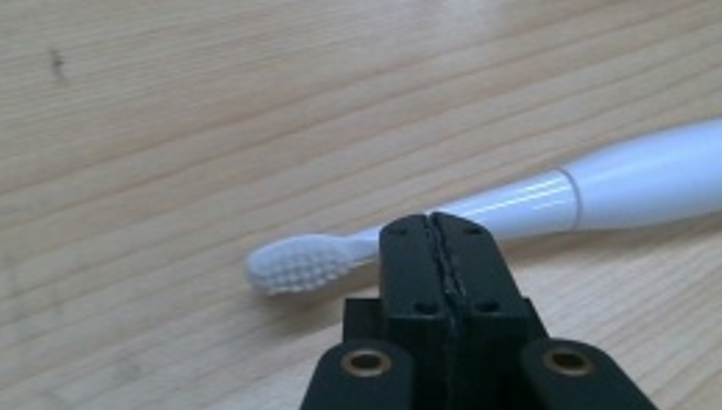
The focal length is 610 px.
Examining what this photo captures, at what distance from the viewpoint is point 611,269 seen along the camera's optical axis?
159 millimetres

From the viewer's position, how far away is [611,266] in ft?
0.522

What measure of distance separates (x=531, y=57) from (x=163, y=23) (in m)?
0.120

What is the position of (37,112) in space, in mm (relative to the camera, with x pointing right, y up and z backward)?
(-93, 26, -176)

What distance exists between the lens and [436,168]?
17.3cm

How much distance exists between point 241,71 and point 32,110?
0.061m

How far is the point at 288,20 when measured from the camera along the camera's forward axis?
0.662ft

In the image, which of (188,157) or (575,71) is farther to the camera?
(575,71)

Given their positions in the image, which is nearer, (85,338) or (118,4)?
(85,338)

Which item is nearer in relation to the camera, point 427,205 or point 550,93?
point 427,205

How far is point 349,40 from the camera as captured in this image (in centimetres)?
19.9

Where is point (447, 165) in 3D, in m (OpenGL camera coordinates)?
(0.025, 0.011, -0.174)

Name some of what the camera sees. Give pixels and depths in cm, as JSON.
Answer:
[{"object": "toothbrush", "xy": [614, 171], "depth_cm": 15.2}]

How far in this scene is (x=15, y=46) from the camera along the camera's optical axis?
189mm

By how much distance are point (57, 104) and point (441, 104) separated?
0.373 ft

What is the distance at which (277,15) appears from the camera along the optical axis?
203mm

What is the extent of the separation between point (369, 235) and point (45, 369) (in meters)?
0.080

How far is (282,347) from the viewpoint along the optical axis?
0.143 meters
